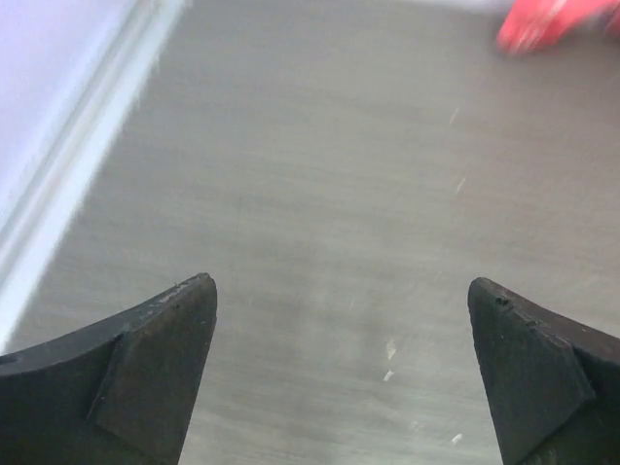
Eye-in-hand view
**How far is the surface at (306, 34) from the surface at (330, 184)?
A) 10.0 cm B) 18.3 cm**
B) 18.3 cm

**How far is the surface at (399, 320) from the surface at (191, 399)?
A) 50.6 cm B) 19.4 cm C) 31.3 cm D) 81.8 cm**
B) 19.4 cm

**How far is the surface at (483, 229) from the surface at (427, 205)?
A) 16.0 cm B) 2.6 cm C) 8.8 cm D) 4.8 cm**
D) 4.8 cm

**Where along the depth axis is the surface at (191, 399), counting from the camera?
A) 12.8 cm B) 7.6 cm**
A) 12.8 cm

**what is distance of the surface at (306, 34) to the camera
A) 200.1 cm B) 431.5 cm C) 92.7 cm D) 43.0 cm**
D) 43.0 cm

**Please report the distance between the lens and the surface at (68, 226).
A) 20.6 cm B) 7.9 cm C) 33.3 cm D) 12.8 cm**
C) 33.3 cm

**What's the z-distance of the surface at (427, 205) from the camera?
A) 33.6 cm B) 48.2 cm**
A) 33.6 cm

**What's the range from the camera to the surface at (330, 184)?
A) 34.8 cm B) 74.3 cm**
A) 34.8 cm

